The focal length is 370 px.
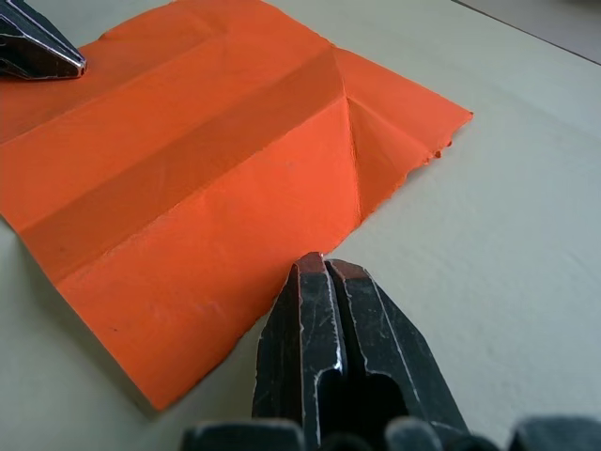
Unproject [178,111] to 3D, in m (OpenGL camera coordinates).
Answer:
(-0.046, 0.043, -0.137)

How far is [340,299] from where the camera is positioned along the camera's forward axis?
0.241 ft

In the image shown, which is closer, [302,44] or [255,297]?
[255,297]

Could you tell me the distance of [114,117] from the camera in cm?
13.4

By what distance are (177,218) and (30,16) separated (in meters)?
0.112

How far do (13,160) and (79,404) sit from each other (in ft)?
0.273

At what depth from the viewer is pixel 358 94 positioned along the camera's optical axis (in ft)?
0.459

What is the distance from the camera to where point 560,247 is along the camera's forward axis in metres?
0.112

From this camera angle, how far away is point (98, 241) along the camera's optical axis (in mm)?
103

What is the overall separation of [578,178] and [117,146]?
16.1 cm

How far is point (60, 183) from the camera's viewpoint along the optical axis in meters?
0.117

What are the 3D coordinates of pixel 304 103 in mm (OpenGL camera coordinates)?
(1, 45, -136)

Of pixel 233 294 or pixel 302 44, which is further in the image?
pixel 302 44

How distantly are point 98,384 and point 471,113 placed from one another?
15.1cm

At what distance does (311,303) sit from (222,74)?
0.116m

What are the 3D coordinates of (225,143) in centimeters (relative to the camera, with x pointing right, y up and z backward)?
(-2.6, 2.8, -12.5)

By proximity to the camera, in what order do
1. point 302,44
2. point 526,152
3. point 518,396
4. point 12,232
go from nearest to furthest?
1. point 518,396
2. point 12,232
3. point 526,152
4. point 302,44

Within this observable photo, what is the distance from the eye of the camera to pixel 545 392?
0.088 metres

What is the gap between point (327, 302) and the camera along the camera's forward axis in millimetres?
70

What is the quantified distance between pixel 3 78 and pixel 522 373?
208 mm

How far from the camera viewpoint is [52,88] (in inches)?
5.56

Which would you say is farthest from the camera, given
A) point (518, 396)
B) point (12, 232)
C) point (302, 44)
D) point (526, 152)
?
point (302, 44)

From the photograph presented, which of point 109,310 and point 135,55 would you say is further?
point 135,55
